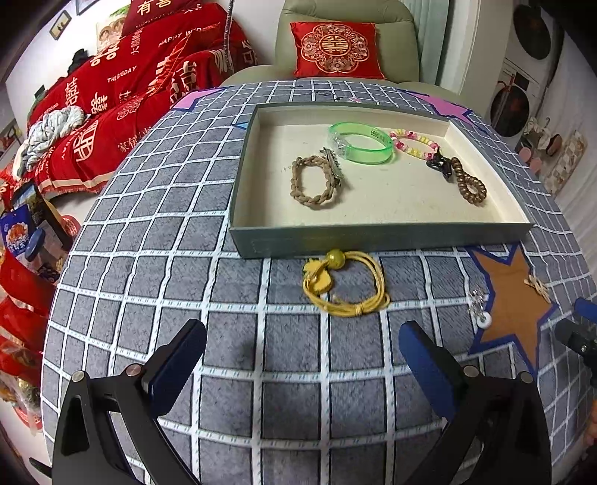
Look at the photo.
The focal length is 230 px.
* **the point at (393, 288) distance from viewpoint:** 15.1cm.
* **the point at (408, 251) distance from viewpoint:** 16.7cm.
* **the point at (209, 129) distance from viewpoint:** 28.3cm.
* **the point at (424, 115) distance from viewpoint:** 25.6cm.
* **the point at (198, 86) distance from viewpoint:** 67.5cm.
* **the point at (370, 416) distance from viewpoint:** 10.7cm.
